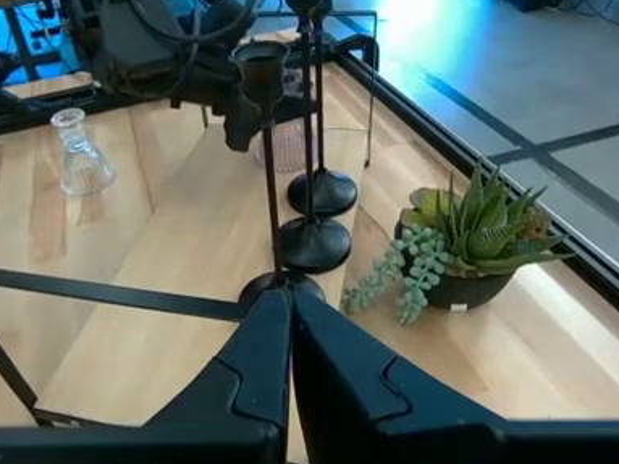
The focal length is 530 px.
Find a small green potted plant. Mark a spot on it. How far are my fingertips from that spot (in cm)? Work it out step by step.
Where the fingertips would meet: at (298, 323), depth ≈ 10.9 cm
Small green potted plant: at (471, 235), depth ≈ 39.4 cm
Forward = object depth − fingertip depth = 39.4 − 10.9 = 28.5 cm
Right of the fingertips ≈ 15.8 cm
Down from the fingertips ≈ -1.7 cm
Total distance = √(forward² + right² + down²) = √(28.5² + 15.8² + (-1.7)²) = 32.6 cm
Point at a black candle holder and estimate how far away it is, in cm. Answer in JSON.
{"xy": [259, 57], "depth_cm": 36.7}
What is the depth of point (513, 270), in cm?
38.7
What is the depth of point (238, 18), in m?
0.444
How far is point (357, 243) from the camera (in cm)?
53.2
